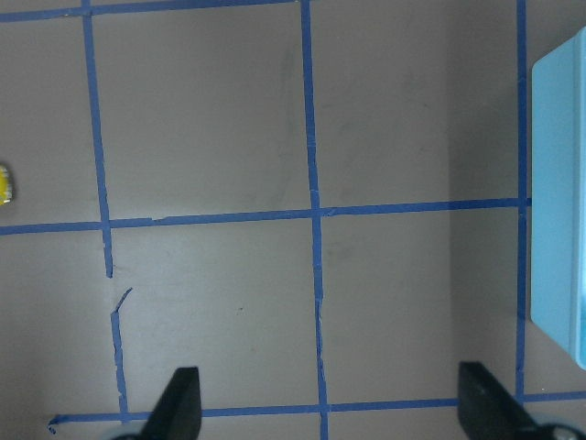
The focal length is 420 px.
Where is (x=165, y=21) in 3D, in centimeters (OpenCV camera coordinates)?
(-14.8, -21.8, 47.0)

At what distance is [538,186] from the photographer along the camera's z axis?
0.472m

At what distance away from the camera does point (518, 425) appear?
0.359 ft

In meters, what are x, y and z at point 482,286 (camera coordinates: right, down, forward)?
(0.217, 0.082, 0.501)

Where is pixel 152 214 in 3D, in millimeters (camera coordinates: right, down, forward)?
(-171, -3, 496)

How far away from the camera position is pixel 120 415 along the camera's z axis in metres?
0.525

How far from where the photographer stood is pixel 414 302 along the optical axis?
50.4cm

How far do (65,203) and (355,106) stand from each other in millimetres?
355

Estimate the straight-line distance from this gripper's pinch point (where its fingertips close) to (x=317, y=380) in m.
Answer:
0.383

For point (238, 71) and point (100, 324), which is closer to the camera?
point (238, 71)

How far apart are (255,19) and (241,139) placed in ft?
0.435

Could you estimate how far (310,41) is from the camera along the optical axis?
1.547 feet

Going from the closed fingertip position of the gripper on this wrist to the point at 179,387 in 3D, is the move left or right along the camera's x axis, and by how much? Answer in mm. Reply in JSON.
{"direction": "left", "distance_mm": 47}

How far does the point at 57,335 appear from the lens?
20.23 inches

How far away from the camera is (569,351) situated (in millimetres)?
423

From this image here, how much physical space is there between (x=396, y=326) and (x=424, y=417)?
0.122 meters

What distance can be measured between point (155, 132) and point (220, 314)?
22.7 cm

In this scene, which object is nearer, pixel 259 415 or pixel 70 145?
pixel 70 145

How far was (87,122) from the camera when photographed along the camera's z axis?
1.588 feet

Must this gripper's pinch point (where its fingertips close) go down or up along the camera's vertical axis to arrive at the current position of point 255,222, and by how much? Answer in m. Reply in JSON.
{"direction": "up", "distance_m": 0.054}

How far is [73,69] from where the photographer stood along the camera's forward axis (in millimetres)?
477

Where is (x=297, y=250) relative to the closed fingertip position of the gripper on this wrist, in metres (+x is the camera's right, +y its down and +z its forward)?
(-0.013, -0.020, 0.339)

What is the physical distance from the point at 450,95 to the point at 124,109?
1.212 ft

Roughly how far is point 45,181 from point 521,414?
1.734 ft
